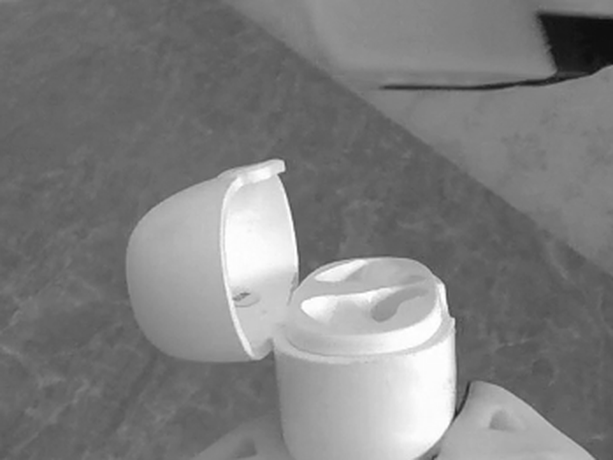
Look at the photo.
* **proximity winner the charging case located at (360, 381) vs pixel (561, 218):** charging case located at (360, 381)
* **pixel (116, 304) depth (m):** 0.478
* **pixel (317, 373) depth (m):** 0.072
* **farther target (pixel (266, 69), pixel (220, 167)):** pixel (266, 69)
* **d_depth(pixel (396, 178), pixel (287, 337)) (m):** 0.628
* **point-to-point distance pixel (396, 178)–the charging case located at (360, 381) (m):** 0.645
